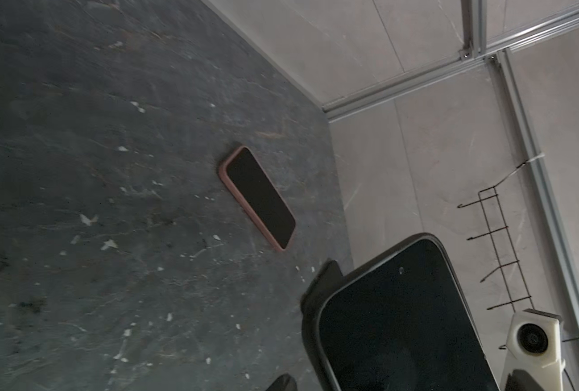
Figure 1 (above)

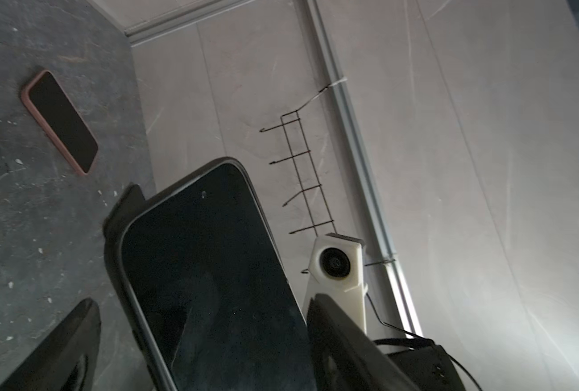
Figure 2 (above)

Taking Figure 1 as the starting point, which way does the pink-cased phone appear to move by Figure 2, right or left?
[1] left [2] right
1

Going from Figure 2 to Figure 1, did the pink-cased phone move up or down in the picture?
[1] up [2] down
2

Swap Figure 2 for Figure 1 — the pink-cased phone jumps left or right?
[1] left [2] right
2

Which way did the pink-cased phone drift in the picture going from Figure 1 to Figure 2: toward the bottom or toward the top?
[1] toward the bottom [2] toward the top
2

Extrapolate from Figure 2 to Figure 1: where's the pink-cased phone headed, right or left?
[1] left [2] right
2

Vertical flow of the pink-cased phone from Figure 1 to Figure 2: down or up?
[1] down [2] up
2

